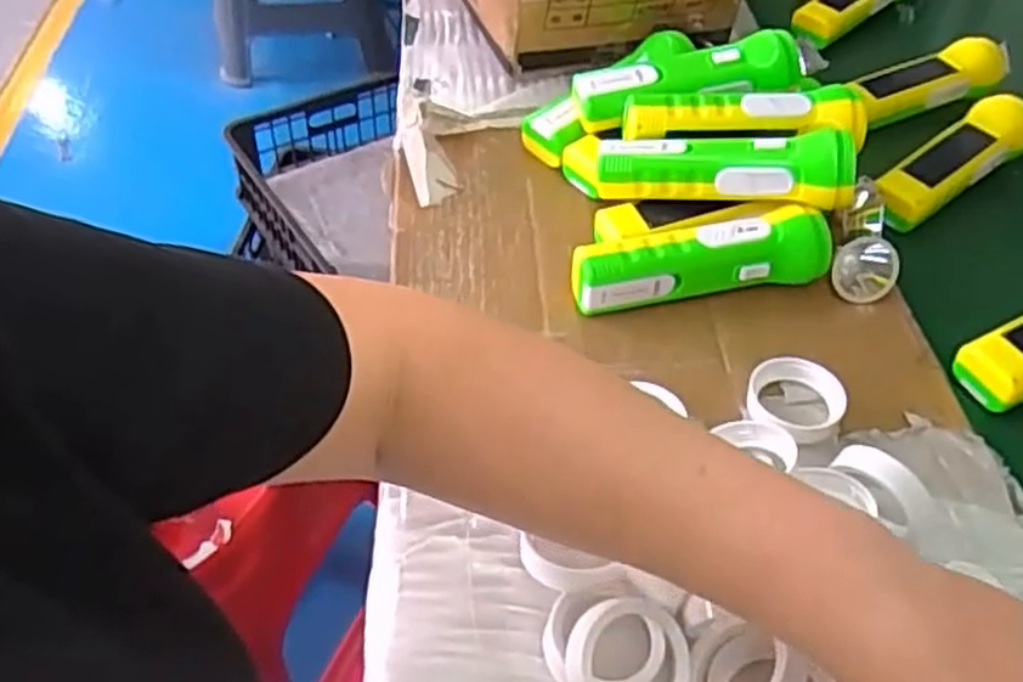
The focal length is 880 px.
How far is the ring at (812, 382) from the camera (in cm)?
51.1
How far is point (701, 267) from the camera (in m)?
0.543
